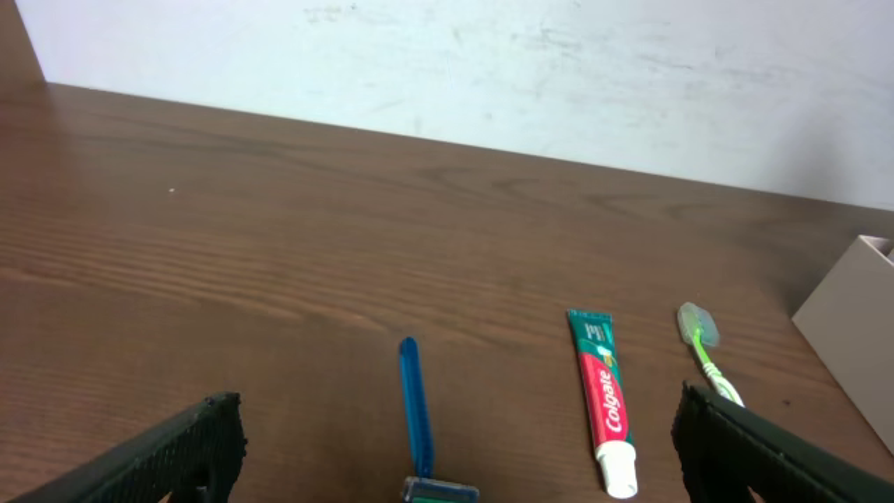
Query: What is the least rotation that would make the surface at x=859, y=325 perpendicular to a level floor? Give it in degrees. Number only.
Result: 4
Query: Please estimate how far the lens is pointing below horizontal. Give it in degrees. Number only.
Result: 36
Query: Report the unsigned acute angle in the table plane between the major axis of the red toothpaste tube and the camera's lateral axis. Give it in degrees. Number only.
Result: 86
